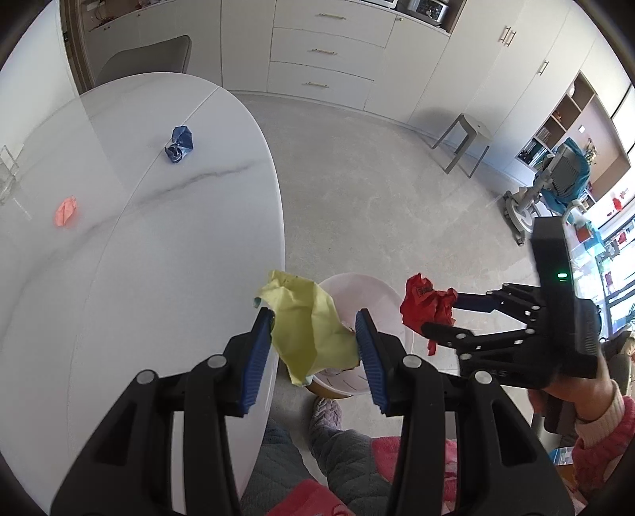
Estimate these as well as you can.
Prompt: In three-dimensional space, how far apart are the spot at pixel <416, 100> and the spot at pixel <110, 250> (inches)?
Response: Somewhere around 79.9 inches.

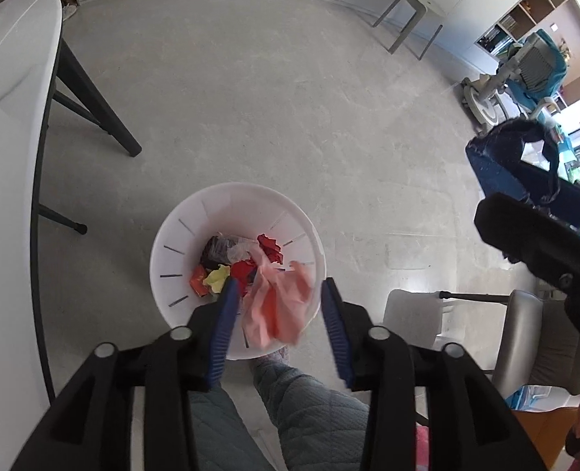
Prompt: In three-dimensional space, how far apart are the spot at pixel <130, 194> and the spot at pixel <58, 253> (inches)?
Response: Somewhere around 15.1 inches.

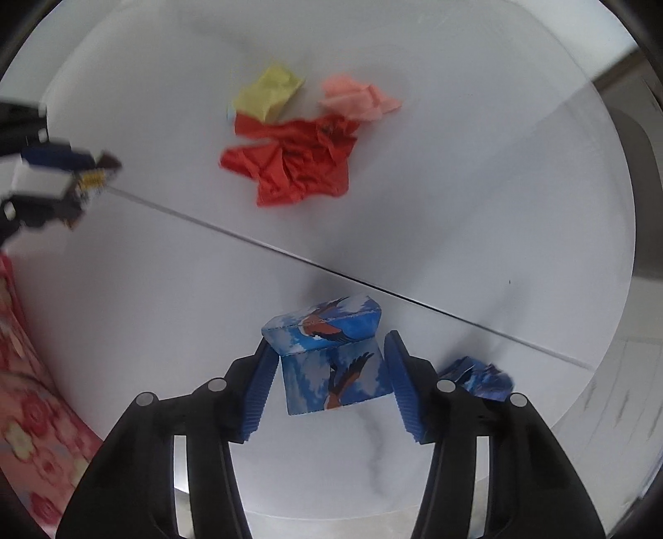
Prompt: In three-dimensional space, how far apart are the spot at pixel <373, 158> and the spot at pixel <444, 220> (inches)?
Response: Somewhere around 2.4 inches.

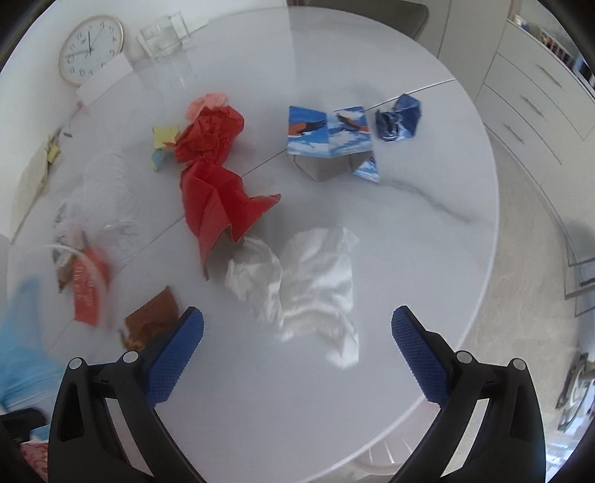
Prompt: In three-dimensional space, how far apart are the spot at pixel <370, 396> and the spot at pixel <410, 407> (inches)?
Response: Somewhere around 1.4 inches.

